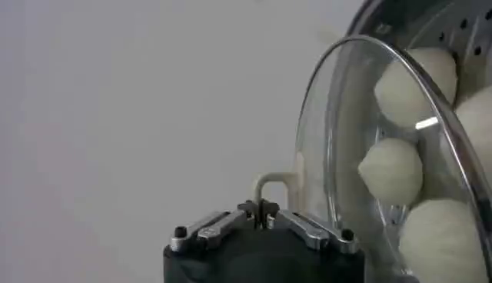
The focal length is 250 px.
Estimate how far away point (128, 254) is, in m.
0.477
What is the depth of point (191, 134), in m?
0.529
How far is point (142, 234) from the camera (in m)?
0.486
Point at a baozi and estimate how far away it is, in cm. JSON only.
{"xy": [391, 169], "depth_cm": 25.5}
